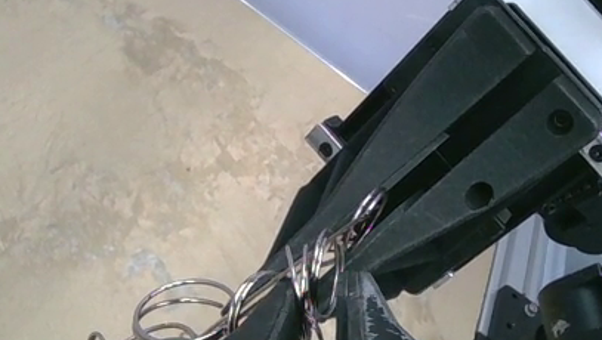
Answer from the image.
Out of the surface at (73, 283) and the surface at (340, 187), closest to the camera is the surface at (340, 187).
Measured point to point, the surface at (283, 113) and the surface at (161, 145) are 14 cm apart.
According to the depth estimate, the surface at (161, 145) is 55 cm from the camera.
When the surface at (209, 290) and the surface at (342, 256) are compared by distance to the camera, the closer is the surface at (342, 256).
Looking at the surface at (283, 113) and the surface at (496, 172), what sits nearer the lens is the surface at (496, 172).
